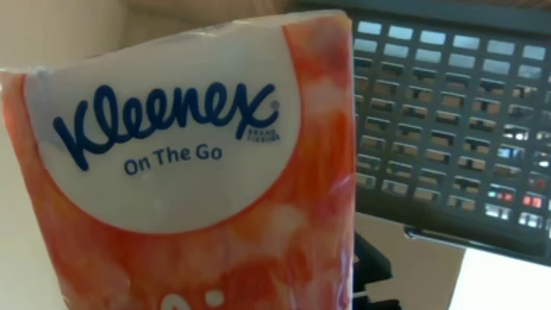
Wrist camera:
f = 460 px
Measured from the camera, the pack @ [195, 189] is 6.4 cm away.
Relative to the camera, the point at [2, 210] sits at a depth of 62.4 cm.
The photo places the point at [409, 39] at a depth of 56.7 cm.
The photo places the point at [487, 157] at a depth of 53.9 cm.
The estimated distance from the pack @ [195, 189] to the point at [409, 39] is 54.8 cm.
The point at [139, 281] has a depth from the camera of 6.4 cm.
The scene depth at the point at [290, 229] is 6.7 cm.
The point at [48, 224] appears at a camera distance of 6.3 cm.
